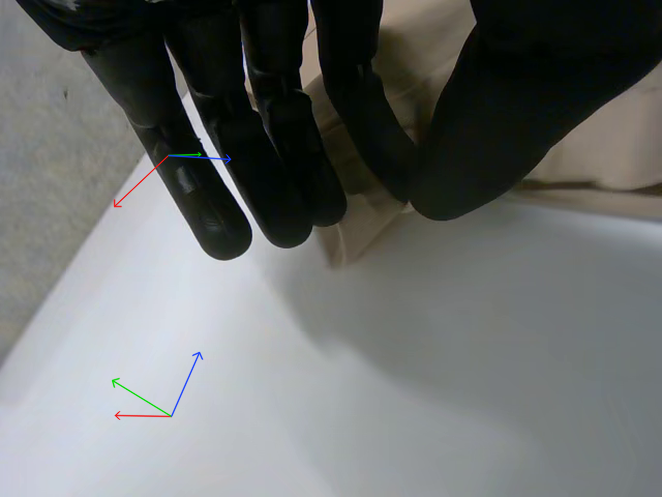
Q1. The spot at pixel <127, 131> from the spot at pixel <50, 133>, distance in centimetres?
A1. 7.8 cm.

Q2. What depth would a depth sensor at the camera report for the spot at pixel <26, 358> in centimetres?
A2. 45.1 cm.

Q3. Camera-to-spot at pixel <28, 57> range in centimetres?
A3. 41.8 cm.

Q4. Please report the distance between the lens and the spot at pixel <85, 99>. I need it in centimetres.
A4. 45.6 cm.

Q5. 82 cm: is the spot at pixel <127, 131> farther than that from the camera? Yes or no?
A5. No.

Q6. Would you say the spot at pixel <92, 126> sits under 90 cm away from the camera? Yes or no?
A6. Yes.

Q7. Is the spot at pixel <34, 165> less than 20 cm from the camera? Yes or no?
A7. No.

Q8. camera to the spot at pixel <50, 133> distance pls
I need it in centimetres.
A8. 44.9 cm.

